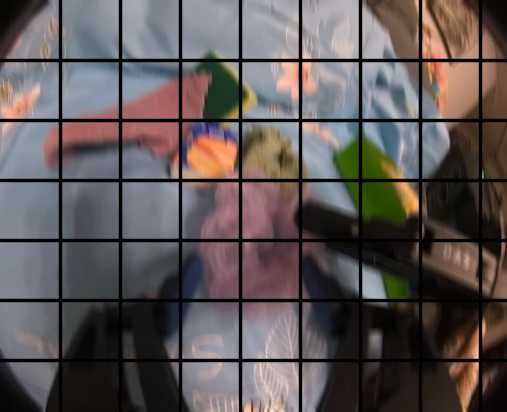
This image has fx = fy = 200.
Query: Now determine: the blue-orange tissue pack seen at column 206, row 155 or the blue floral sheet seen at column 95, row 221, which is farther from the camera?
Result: the blue-orange tissue pack
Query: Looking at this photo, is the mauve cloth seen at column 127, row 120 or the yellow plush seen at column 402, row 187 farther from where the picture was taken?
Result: the yellow plush
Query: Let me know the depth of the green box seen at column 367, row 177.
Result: approx. 26.3 centimetres
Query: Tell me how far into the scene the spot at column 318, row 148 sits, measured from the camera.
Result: approx. 29.7 centimetres
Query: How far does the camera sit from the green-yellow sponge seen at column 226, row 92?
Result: approx. 19.2 centimetres
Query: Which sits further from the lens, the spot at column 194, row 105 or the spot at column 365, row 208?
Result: the spot at column 365, row 208
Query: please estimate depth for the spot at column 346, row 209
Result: approx. 26.4 centimetres
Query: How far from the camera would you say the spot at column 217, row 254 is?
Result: approx. 12.1 centimetres
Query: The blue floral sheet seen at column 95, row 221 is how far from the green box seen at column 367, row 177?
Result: approx. 33.9 centimetres
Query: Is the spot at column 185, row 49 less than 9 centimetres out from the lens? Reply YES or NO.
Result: NO
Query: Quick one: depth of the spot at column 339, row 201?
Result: approx. 26.5 centimetres
